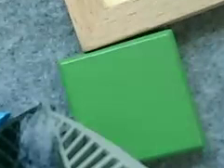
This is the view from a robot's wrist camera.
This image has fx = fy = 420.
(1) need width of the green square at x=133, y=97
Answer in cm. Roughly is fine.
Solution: 3 centimeters.
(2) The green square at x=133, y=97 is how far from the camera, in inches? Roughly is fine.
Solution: 5 inches.
